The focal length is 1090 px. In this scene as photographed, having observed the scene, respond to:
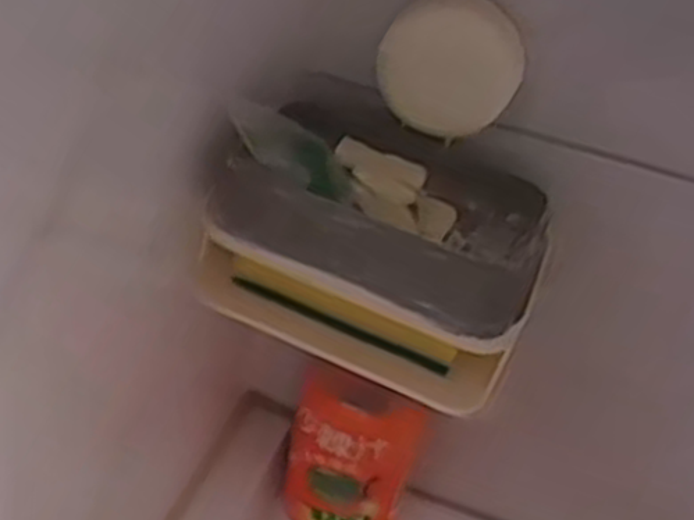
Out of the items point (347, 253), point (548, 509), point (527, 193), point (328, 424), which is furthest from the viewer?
point (548, 509)

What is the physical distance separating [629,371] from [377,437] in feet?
0.383

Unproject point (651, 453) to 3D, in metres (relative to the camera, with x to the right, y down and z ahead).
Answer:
(0.143, 0.092, 0.526)

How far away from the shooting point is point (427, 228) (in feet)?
1.424

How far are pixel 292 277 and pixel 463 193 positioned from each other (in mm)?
81

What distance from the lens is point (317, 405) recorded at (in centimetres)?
49.8

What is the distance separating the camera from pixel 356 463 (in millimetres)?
509

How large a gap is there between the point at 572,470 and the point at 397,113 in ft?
0.698

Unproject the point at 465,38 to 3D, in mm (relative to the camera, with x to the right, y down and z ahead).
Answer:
(43, -82, 413)

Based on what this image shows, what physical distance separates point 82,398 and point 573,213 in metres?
0.250

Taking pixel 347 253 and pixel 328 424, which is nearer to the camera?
pixel 347 253

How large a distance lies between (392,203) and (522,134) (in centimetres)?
5.9

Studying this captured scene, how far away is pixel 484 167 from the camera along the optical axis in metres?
0.442

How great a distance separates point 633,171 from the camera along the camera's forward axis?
442 mm

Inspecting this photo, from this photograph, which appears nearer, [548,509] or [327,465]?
[327,465]

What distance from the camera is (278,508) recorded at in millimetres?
556

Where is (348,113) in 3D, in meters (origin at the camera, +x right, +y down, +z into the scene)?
(0.000, -0.061, 0.457)

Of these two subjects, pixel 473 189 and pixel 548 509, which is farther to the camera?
pixel 548 509

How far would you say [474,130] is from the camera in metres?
0.436

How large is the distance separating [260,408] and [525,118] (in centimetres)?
22.6

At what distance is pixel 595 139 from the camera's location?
444mm

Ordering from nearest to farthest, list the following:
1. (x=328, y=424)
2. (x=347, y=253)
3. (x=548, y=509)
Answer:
(x=347, y=253), (x=328, y=424), (x=548, y=509)

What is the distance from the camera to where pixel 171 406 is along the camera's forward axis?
1.796 feet
